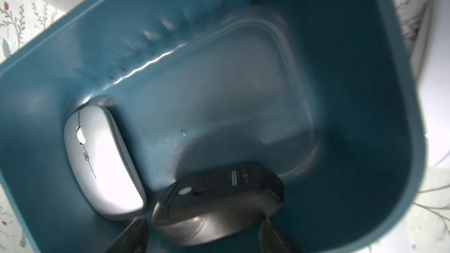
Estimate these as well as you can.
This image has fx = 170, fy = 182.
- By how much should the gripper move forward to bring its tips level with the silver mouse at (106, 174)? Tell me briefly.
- The silver mouse at (106, 174): 0.054 metres.
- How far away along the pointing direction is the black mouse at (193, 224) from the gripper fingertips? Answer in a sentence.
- The black mouse at (193, 224) is 0.010 metres ahead.
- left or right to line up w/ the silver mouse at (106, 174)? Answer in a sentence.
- For the silver mouse at (106, 174), it's left.
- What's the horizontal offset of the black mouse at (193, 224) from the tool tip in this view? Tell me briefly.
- About 0.009 metres to the left.
